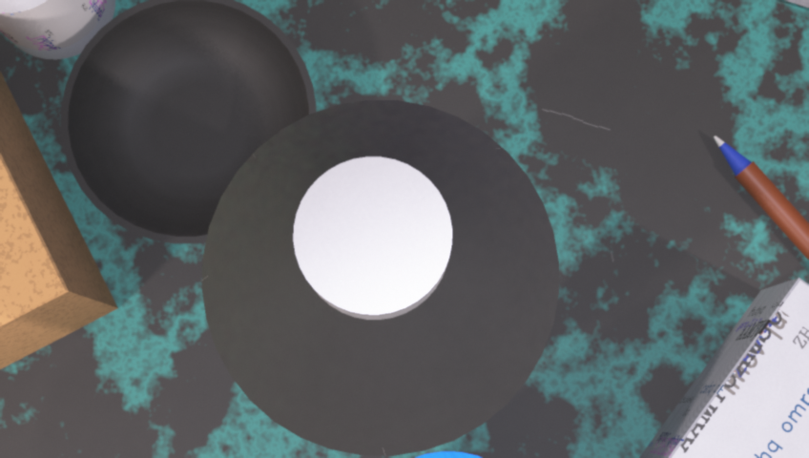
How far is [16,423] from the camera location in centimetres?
56.1

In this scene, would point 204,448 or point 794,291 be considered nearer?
point 794,291

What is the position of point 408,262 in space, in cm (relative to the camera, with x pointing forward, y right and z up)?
(25.7, 0.1, -0.6)

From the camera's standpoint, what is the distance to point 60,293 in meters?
0.48

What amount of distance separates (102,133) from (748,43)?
0.28 metres

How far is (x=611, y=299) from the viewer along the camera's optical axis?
1.861ft

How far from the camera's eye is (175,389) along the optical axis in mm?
563

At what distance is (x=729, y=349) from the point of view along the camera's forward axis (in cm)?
54.0

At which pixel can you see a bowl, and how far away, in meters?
(177, 111), 0.574 meters

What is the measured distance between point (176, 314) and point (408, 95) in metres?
0.13

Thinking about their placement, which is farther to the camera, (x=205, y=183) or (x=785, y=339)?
(x=205, y=183)

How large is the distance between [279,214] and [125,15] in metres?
0.28

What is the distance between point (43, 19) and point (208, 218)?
0.10m

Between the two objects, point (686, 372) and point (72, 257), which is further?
point (686, 372)

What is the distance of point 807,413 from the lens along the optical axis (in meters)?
0.51

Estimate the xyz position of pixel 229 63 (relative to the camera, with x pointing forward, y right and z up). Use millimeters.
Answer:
(575, -74, 70)

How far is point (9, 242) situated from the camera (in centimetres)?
48.4

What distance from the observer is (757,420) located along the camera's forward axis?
50.5 cm
